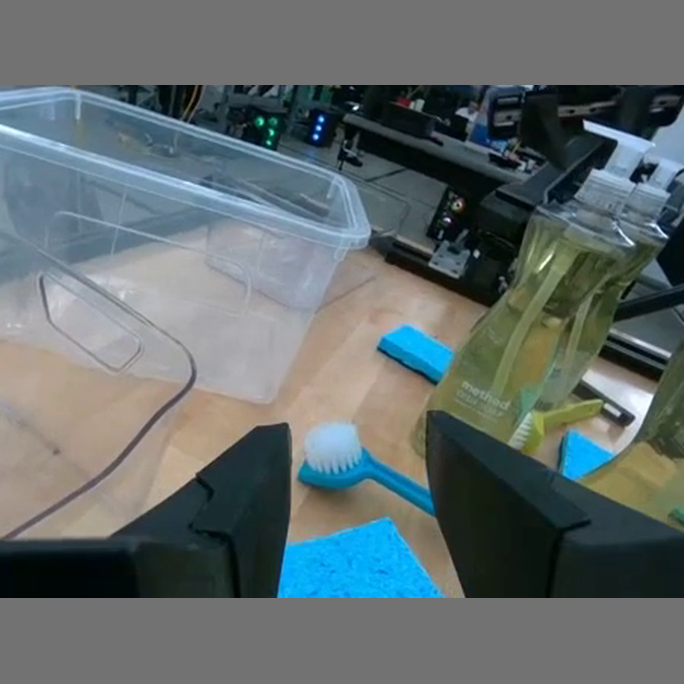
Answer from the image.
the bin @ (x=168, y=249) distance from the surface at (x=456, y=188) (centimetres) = 92.5
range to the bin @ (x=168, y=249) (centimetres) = 29.7
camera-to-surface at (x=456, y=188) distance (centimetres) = 110.2
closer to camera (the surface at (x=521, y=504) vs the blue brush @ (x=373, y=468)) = surface at (x=521, y=504)
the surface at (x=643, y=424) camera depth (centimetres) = 18.5
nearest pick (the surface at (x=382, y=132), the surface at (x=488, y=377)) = surface at (x=488, y=377)
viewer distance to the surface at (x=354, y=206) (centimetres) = 36.1
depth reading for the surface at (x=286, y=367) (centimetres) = 35.1
